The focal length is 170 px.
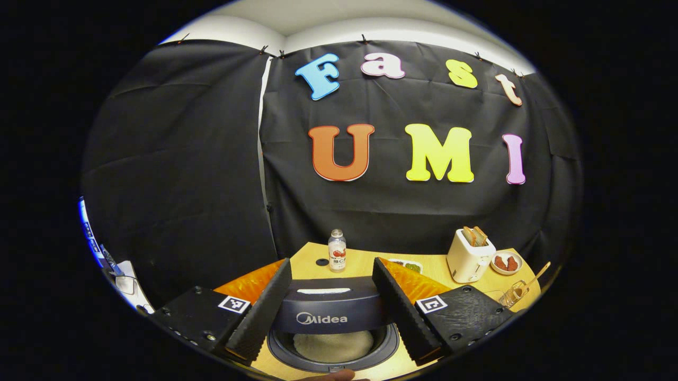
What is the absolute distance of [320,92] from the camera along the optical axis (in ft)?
2.27

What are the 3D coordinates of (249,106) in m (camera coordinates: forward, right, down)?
(0.693, -0.470, -0.519)

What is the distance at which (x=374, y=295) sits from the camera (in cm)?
11.1

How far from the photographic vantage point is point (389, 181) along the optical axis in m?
0.69

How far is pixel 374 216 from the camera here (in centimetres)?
72.8

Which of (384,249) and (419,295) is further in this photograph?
(384,249)

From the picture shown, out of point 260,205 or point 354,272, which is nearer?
point 354,272

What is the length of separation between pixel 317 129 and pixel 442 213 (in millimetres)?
710

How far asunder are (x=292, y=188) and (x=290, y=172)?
86mm

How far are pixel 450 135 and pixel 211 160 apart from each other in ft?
3.49

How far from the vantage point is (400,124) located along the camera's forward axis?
0.63m

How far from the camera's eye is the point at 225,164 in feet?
2.18

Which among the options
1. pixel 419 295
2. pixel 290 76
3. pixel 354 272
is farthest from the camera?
pixel 290 76

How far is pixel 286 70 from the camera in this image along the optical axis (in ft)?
2.32

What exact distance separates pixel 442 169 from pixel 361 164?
0.35 metres

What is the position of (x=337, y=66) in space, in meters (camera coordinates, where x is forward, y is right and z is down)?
(0.636, -0.002, -0.735)

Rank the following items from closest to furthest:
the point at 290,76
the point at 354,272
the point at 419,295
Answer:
the point at 419,295
the point at 354,272
the point at 290,76

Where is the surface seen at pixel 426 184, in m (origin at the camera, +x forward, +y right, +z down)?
(0.646, 0.375, -0.036)

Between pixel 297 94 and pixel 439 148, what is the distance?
0.75 metres

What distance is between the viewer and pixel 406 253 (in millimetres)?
722

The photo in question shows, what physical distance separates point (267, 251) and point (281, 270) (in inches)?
36.80

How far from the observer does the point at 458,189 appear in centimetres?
60.5

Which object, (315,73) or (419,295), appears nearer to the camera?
(419,295)
